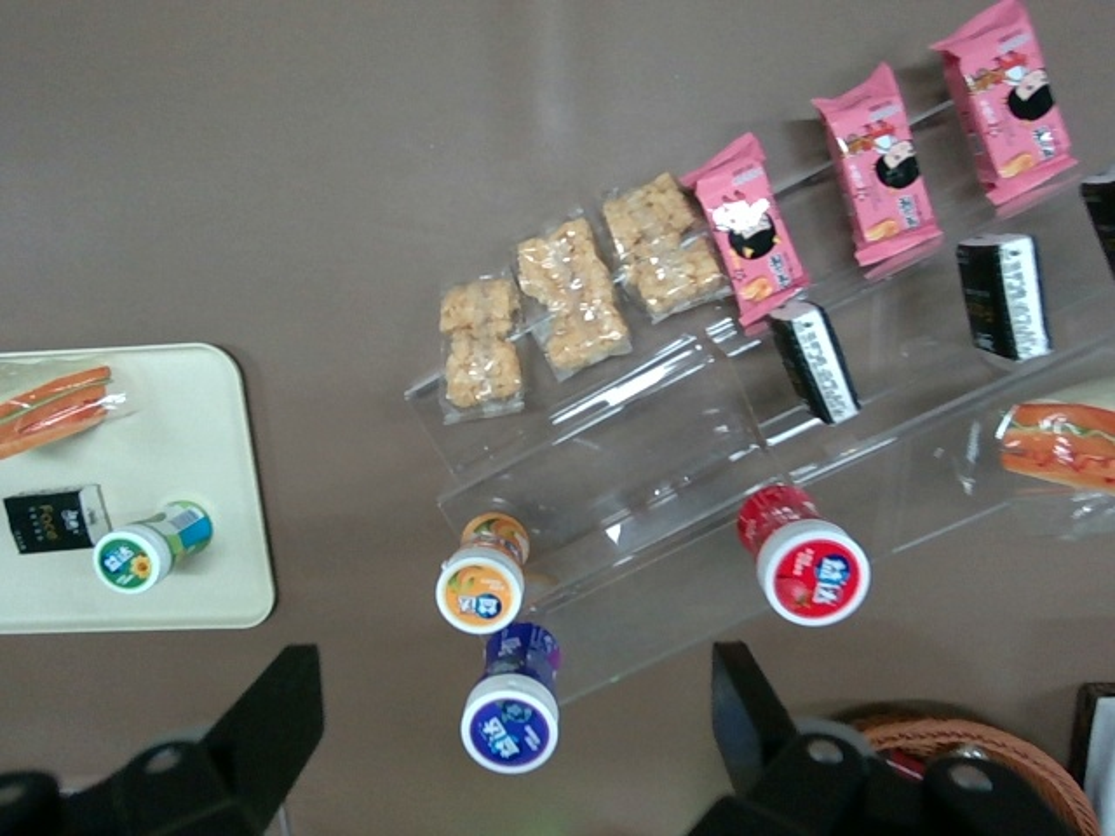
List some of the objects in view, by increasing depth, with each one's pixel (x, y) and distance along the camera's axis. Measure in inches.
- wrapped sandwich: [1067, 436]; 14.6 in
- black box: [1002, 283]; 15.7 in
- black box: [809, 347]; 16.2 in
- pink snack package: [997, 79]; 17.4 in
- pink snack package: [871, 148]; 17.9 in
- pink snack package: [734, 190]; 18.4 in
- wrapped sandwich: [42, 401]; 21.0 in
- clear plastic shelf: [628, 476]; 22.7 in
- brown wicker basket: [922, 737]; 22.7 in
- black box: [65, 518]; 22.9 in
- white tray: [183, 432]; 23.2 in

